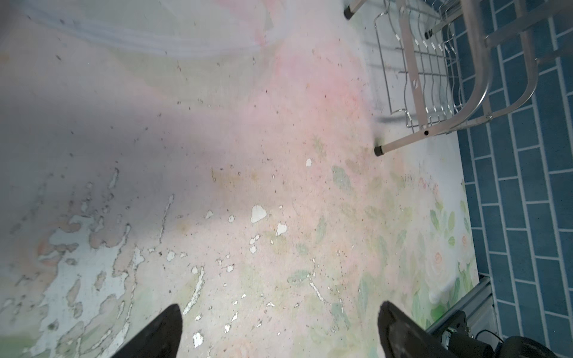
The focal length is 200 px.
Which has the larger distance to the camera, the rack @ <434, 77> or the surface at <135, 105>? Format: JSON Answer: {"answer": "rack @ <434, 77>"}
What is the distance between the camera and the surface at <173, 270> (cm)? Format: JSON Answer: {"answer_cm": 18.0}
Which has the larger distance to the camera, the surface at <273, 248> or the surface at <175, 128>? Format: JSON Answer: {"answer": "surface at <273, 248>"}
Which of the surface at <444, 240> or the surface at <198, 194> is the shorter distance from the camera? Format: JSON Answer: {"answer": "surface at <198, 194>"}
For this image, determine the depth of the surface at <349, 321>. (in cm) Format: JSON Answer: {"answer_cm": 28.2}
